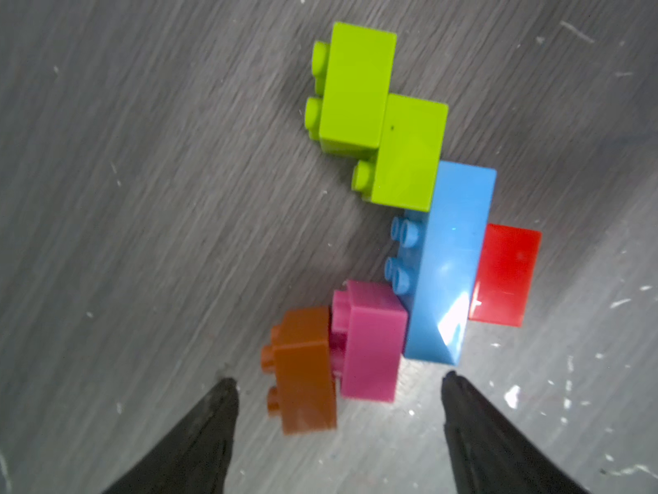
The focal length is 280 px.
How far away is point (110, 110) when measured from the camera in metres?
0.109

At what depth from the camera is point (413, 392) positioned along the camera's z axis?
0.421 ft

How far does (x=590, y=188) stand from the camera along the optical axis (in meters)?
0.117

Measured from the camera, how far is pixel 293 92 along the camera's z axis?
109 millimetres

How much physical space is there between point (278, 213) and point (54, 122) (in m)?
0.093

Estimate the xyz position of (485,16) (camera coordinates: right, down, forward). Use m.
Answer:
(0.063, -0.086, 0.107)

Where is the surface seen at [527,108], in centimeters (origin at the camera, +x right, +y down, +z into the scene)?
(8.3, -5.4, 11.2)

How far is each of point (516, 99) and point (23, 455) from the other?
259 millimetres

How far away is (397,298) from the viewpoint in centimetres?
10.2

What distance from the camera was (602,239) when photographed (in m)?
0.120

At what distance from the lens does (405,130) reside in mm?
83

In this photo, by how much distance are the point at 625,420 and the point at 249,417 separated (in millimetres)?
181

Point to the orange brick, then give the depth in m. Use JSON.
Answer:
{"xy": [304, 371], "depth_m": 0.091}

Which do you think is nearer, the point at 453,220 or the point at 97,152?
the point at 453,220

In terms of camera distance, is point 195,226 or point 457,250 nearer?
point 457,250

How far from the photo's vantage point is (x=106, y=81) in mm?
108

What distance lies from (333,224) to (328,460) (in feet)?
0.342

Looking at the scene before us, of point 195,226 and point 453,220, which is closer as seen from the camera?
point 453,220
